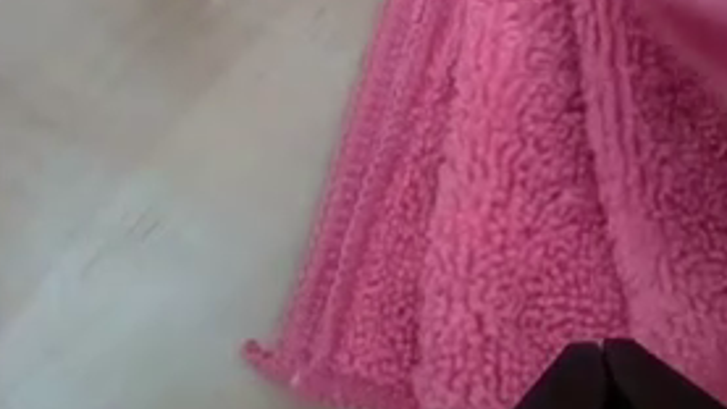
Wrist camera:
Query: What's the z-distance of pixel (720, 263) from the camera, in cm?
Result: 12.8
Query: For this image, determine the depth of pixel (187, 386). (in cm)
Result: 13.3
Query: Estimate how far from the lens pixel (158, 103) is. (in cm)
Result: 14.2
Query: what is distance of pixel (528, 9) to the camera
(in cm)
Result: 14.2
Query: depth of pixel (394, 127)
(in cm)
Result: 14.4
Query: Estimate the camera's range to pixel (371, 386). (in cm)
Result: 13.5
Query: Check: pixel (484, 297) nearer than 9.9 cm to camera?
Result: No
